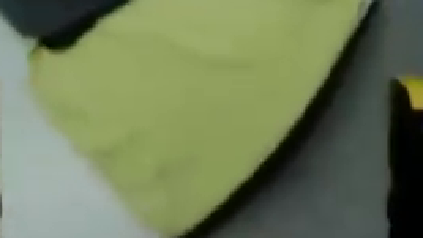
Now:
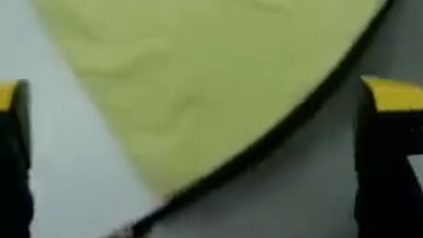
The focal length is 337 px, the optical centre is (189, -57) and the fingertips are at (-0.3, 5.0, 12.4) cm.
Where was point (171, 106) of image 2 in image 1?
[161, 170]
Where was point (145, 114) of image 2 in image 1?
[142, 178]
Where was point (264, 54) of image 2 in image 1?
[237, 109]
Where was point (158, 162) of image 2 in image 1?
[158, 215]
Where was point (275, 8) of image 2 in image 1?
[243, 63]
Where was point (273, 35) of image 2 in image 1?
[243, 90]
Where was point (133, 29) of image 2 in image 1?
[119, 107]
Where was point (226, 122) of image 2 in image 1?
[210, 175]
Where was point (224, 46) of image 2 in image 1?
[200, 109]
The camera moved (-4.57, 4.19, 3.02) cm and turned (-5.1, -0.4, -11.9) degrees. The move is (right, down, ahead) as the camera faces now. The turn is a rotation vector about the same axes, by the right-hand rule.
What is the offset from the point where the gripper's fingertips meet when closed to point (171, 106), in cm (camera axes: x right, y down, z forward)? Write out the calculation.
Match in image 1: (161, 170)
Lens distortion: too large to triangulate
Depth by eye ≈ 22.3 cm
Right of the camera ≈ -1.3 cm
Down from the camera ≈ 11.8 cm
Offset = (right, down, depth) - fingertips = (-1.3, 11.8, 22.3) - (-0.3, 5.0, 12.4) = (-1.0, 6.8, 9.9) cm
Between the fingers? no
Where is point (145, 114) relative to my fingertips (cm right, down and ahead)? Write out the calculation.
Match in image 1: (142, 178)
Lens distortion: too large to triangulate
Depth by eye ≈ 21.5 cm
Right of the camera ≈ -3.1 cm
Down from the camera ≈ 12.1 cm
Offset = (right, down, depth) - fingertips = (-3.1, 12.1, 21.5) - (-0.3, 5.0, 12.4) = (-2.8, 7.1, 9.1) cm
Between the fingers? no
